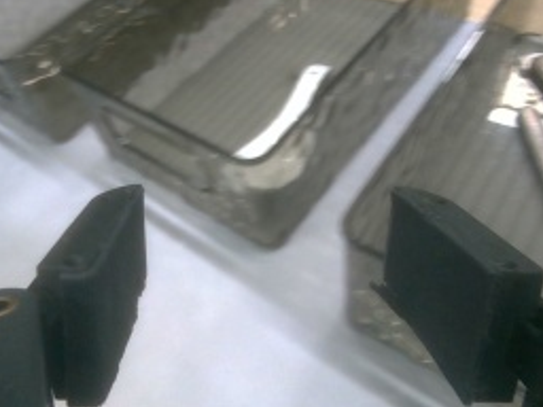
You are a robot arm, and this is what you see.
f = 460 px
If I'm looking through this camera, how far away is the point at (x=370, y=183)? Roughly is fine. 7 in
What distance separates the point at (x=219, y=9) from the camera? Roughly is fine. 14 in
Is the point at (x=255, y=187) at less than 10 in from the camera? Yes
